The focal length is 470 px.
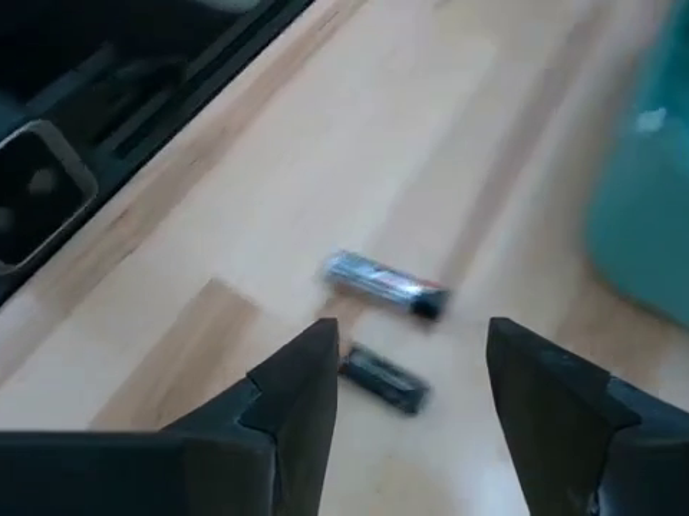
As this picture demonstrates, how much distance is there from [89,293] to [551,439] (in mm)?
171

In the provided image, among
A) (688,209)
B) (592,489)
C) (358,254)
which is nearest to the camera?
(592,489)

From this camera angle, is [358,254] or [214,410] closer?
[214,410]

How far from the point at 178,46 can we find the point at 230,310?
13.6 centimetres

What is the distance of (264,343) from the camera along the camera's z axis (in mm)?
179

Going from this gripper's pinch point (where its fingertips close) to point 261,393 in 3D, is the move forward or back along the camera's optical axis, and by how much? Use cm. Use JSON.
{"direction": "back", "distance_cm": 3.9}

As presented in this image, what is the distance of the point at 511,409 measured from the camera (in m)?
0.09

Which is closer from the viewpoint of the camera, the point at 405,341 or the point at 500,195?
the point at 405,341

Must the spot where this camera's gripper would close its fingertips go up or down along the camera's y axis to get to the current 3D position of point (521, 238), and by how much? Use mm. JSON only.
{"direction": "up", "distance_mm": 28}

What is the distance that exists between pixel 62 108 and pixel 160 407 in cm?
11.0

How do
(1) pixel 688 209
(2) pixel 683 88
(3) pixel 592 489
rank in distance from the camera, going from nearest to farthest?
(3) pixel 592 489 < (1) pixel 688 209 < (2) pixel 683 88

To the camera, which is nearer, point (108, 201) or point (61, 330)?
point (61, 330)

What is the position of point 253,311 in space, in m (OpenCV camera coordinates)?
(-0.035, 0.021, 0.183)

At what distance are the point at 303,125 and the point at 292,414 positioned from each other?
0.17 meters

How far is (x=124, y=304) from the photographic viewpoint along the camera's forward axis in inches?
7.10

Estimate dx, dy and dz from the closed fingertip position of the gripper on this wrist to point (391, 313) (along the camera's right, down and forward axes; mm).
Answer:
(3, 3, 79)

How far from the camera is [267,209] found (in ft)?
0.66

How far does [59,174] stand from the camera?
0.17 m

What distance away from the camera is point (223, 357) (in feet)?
0.58

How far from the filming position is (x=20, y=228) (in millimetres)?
163

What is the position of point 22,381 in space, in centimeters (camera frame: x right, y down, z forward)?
(-11.3, 4.4, 16.7)

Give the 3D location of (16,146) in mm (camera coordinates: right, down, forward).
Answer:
(-102, -35, 148)

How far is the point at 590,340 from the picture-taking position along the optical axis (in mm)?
189

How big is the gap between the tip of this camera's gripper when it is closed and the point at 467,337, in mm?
86

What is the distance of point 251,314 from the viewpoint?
183mm

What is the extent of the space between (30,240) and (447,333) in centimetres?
15.8

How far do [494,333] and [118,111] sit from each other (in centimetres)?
17.4
